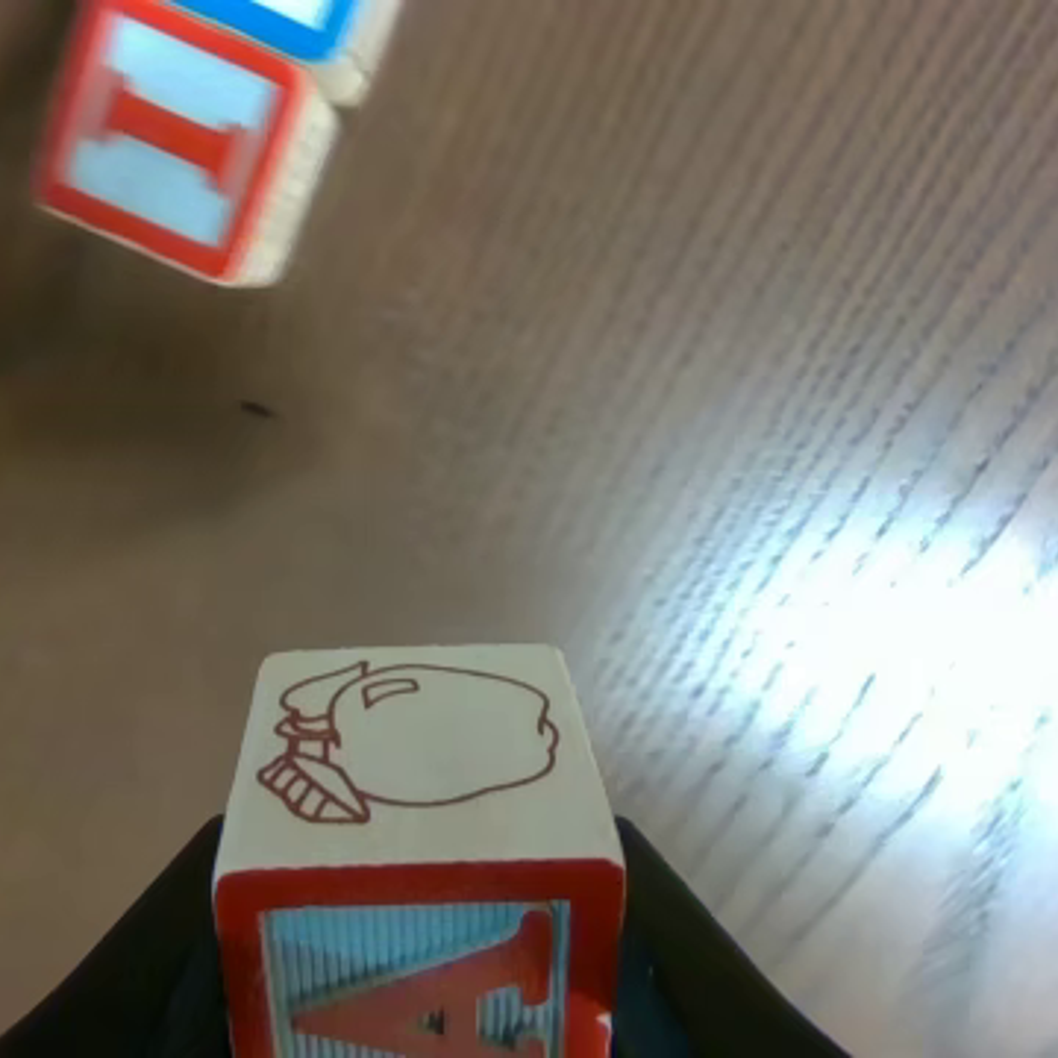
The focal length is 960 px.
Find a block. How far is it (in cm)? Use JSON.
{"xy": [421, 877], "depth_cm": 7.0}
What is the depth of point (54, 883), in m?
0.189
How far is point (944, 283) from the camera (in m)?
0.154
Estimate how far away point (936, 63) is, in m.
0.146
